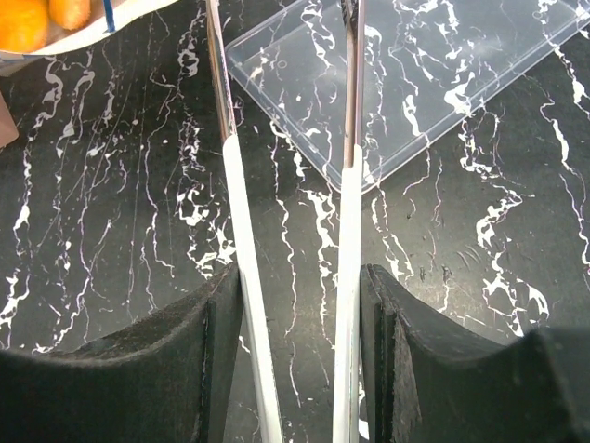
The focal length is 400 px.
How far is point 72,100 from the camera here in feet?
1.64

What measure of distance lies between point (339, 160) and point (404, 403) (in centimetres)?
35.4

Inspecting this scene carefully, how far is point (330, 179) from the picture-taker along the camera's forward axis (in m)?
0.41

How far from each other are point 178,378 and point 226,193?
354mm

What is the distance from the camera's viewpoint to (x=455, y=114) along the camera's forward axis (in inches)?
16.30

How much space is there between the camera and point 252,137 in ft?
1.45

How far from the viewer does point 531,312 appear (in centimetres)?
33.4

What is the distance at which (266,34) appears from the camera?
493mm

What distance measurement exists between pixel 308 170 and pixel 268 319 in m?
0.15

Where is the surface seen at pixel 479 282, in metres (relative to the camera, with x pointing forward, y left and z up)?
(0.350, -0.167, -0.055)

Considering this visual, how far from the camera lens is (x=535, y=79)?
415 mm

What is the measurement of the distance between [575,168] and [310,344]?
1.006 feet

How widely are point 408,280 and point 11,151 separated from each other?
0.47 m

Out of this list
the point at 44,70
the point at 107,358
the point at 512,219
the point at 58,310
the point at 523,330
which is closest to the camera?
the point at 107,358

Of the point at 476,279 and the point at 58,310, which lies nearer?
the point at 476,279

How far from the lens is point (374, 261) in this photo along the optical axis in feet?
1.22

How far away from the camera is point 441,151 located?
0.40 meters

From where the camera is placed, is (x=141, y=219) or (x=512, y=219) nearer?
(x=512, y=219)

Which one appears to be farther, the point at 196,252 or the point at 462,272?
the point at 196,252

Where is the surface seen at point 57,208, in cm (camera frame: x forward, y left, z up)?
(44.7, 25.3, 1.4)

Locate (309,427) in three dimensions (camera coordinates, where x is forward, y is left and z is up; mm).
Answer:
(331, -13, -171)

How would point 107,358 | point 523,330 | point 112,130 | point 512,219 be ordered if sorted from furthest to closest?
point 112,130 > point 512,219 > point 523,330 > point 107,358

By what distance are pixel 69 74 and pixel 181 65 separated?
144mm
